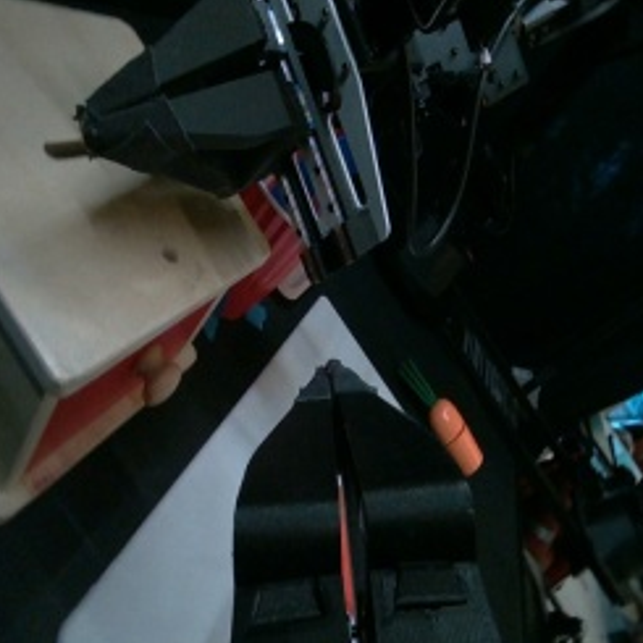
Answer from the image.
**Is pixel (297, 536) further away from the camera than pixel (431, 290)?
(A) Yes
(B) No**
B

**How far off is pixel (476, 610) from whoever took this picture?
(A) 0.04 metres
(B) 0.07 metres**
B

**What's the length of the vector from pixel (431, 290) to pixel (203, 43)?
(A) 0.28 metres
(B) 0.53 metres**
B

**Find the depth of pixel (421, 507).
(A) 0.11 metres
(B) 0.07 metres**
B

